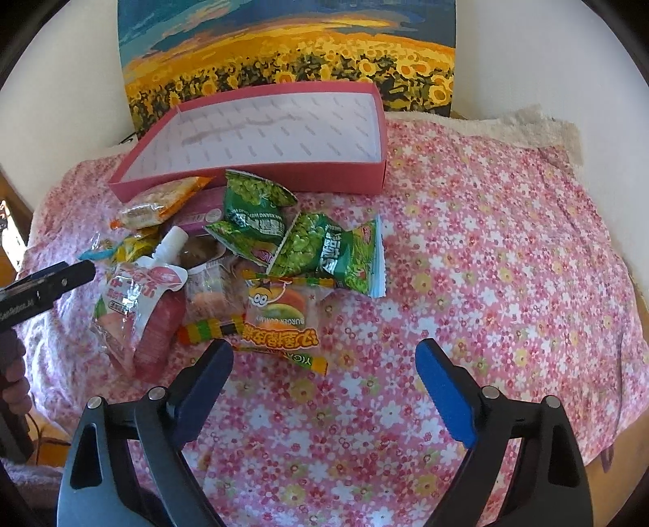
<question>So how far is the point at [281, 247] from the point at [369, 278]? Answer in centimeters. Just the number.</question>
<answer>5.7</answer>
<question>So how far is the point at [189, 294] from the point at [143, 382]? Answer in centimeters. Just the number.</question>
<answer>7.0</answer>
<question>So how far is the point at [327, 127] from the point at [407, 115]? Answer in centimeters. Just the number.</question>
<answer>10.1</answer>
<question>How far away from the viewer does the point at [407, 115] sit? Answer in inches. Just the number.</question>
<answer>9.5</answer>
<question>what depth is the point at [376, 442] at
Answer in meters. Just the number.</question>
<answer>0.104</answer>
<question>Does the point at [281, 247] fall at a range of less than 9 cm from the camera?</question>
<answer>no</answer>
